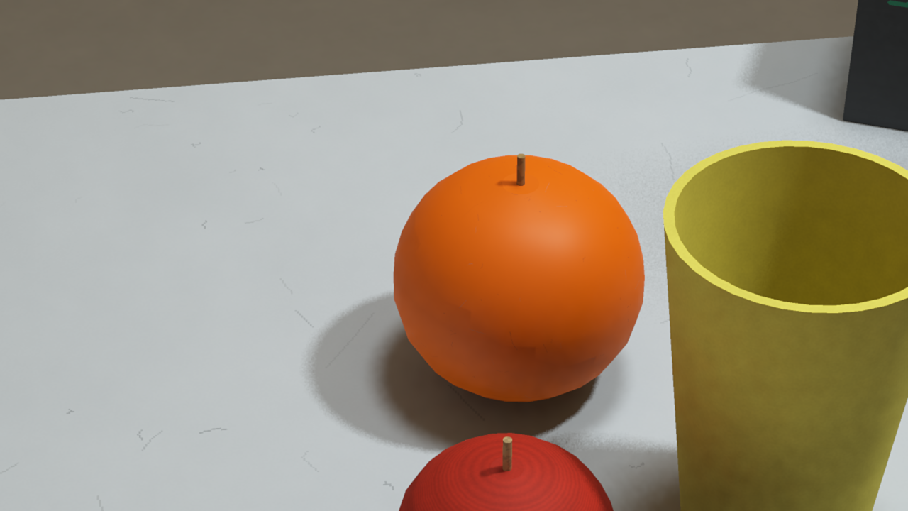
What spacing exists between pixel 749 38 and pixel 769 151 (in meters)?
1.752

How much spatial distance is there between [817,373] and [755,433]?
3.0cm

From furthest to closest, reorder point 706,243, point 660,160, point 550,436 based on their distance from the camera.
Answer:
point 660,160 → point 550,436 → point 706,243

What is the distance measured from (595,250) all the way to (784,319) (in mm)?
108

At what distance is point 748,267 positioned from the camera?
625mm

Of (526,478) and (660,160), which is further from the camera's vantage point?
(660,160)

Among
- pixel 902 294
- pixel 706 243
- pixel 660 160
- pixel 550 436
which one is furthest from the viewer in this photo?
pixel 660 160

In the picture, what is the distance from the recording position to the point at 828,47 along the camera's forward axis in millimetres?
856

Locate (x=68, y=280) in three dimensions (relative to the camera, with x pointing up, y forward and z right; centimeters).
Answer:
(-0.9, 73.8, -13.1)

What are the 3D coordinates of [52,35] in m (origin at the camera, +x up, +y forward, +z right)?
(0.238, 2.339, -0.434)

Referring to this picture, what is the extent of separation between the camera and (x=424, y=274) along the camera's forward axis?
2.143 ft

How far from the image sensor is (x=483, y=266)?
25.29 inches

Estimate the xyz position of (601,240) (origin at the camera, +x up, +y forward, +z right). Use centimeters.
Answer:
(0.5, 65.1, 4.4)

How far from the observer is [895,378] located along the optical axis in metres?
0.576

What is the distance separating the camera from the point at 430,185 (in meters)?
0.782

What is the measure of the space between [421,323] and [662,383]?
87mm

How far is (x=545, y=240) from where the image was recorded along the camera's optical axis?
644mm

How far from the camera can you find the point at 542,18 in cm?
236.6

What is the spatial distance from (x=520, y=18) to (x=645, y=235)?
5.337ft

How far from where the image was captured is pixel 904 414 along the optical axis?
683mm

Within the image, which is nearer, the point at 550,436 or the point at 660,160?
the point at 550,436

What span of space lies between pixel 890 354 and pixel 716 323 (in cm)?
4.6
